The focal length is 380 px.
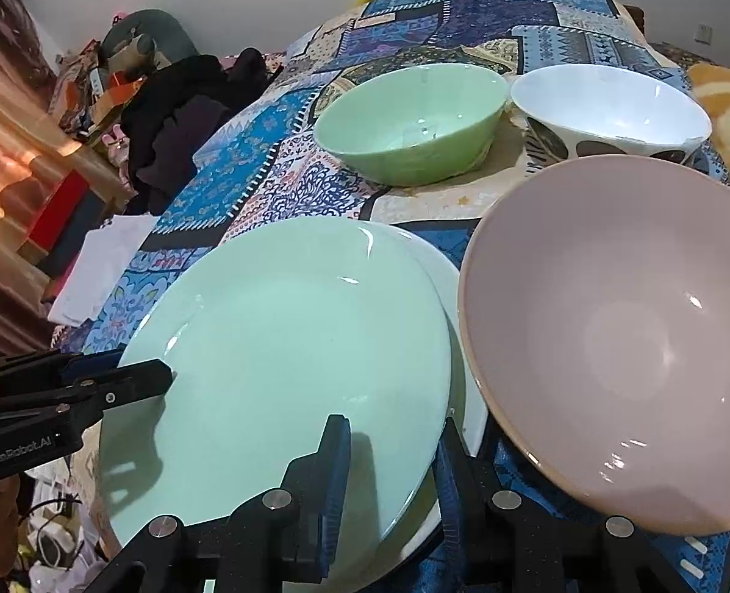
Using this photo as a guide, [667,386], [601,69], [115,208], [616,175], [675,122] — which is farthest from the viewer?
[115,208]

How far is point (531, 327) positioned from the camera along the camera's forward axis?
13.3cm

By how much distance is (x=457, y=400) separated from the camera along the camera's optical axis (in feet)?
0.397

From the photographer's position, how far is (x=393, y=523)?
0.096 meters

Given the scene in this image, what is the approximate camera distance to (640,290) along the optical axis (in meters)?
0.137

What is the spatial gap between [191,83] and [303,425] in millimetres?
823

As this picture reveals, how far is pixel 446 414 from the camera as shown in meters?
0.112

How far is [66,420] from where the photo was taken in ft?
0.351

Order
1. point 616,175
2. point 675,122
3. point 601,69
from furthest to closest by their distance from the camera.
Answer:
point 601,69, point 675,122, point 616,175

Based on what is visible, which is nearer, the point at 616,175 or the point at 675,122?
the point at 616,175

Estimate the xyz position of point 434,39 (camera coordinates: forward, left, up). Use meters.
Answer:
(0.481, -0.100, 0.403)

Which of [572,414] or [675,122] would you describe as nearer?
[572,414]

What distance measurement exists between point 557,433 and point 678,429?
0.187 feet

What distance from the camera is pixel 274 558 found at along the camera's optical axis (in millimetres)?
58

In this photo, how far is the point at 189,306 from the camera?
0.184m

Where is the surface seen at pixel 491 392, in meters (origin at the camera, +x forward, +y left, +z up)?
(0.096, -0.034, -0.026)

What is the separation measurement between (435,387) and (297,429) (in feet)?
0.178

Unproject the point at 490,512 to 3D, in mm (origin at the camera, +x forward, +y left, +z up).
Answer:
(67, -26, -45)

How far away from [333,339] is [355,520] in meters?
0.070

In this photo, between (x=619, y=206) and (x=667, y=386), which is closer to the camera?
(x=667, y=386)

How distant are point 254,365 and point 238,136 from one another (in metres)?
0.413

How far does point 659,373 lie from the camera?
0.386 ft

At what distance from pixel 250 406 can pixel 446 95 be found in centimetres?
27.0
